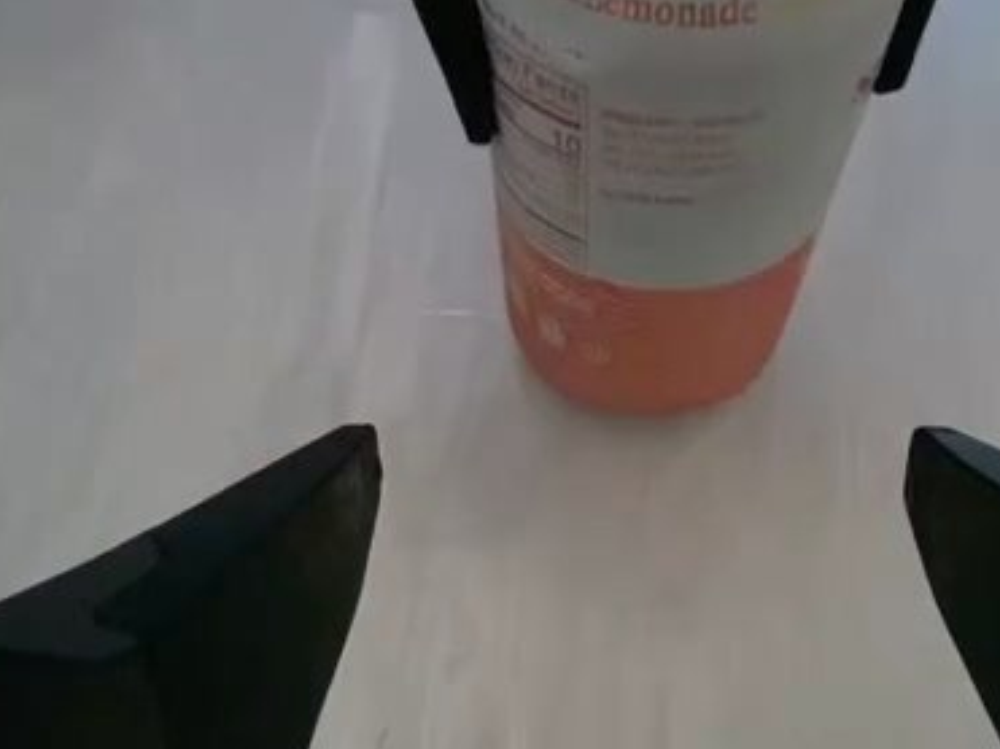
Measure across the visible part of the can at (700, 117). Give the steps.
Real size ≈ 5.8 cm
Edges: (497, 117), (861, 117)
Size in pixels = 861 - 497 = 364 px
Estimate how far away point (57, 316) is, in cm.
22.8
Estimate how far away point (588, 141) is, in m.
0.130
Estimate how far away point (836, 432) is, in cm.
20.1
